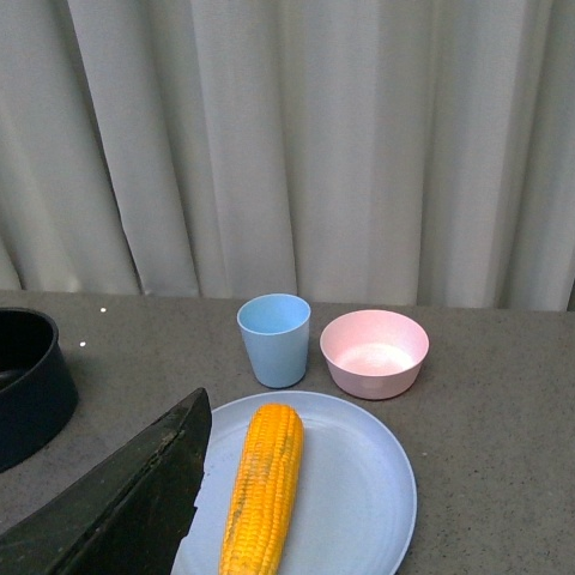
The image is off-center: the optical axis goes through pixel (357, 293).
what's the x/y/z offset of the corn from the fingertips in millimetres? camera axes: x forward, y left, z up
281, 78, -113
